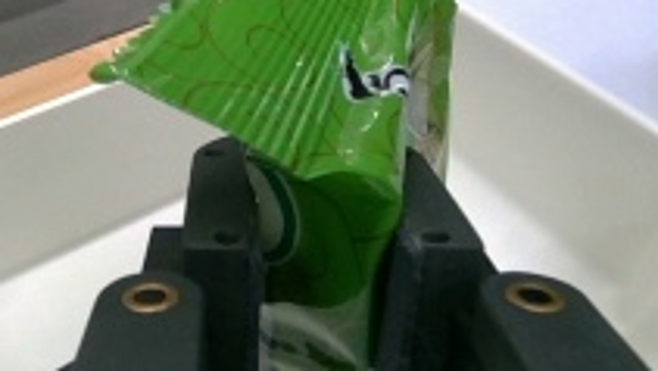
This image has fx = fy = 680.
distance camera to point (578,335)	6.8 centimetres
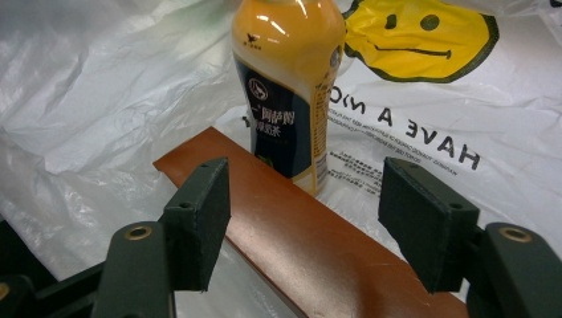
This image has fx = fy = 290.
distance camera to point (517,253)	5.8 centimetres
